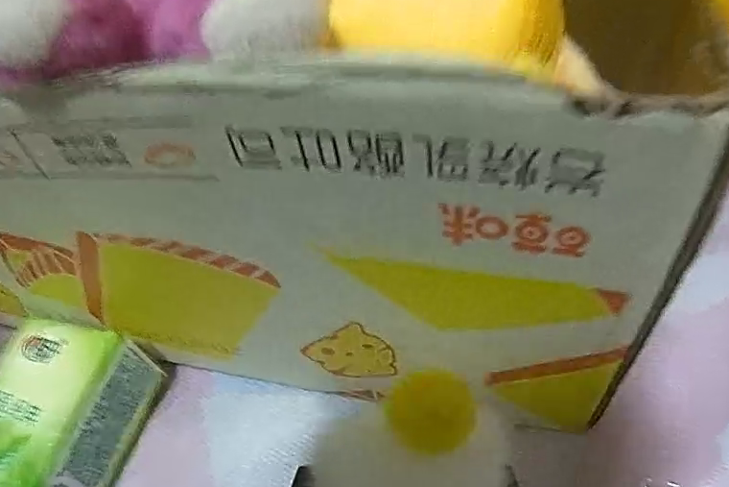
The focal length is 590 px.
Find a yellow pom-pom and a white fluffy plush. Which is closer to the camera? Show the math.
Yellow pom-pom: pixel (431, 413), depth: about 10.2 cm
White fluffy plush: pixel (14, 10), depth: about 6.6 cm
Comparison: 6.6 < 10.2
Closer: white fluffy plush
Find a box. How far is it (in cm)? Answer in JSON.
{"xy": [31, 465], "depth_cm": 13.0}
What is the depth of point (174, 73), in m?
0.07
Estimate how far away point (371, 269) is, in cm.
11.0
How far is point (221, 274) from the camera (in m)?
0.12
